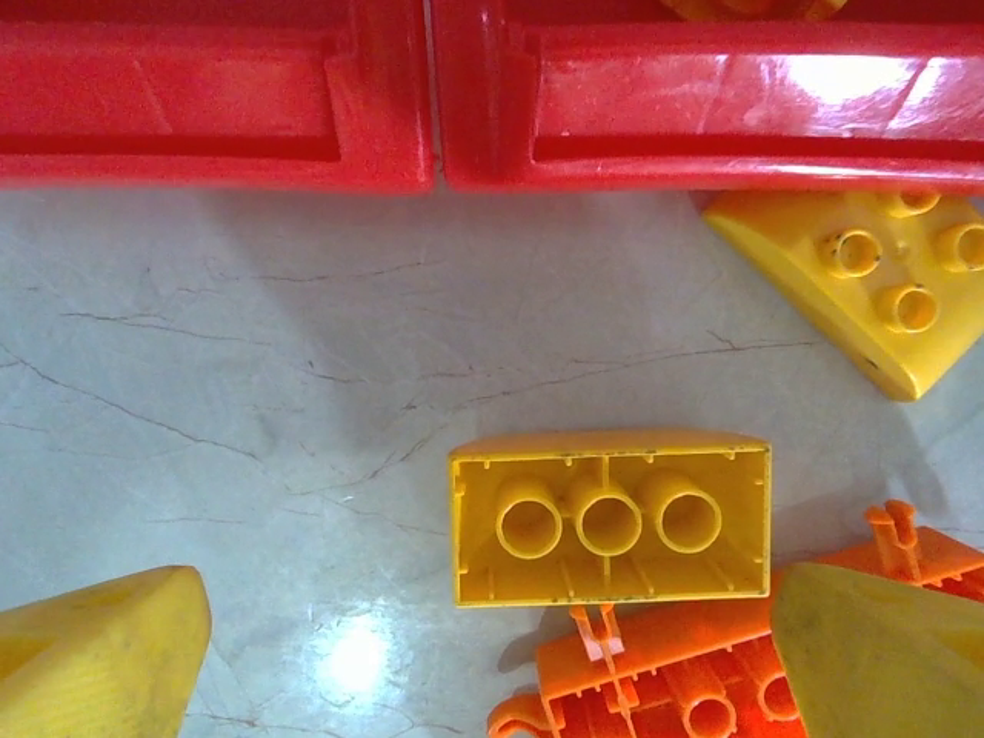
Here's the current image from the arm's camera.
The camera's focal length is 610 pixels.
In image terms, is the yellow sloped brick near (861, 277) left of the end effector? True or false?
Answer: false
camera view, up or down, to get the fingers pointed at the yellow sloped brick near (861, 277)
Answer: up
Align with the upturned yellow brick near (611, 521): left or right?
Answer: right
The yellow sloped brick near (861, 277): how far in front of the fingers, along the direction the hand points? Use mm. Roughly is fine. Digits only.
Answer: 48
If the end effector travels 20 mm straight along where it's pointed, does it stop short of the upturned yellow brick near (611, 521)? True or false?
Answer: true
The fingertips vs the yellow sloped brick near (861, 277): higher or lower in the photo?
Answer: lower
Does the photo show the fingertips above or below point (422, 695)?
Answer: above
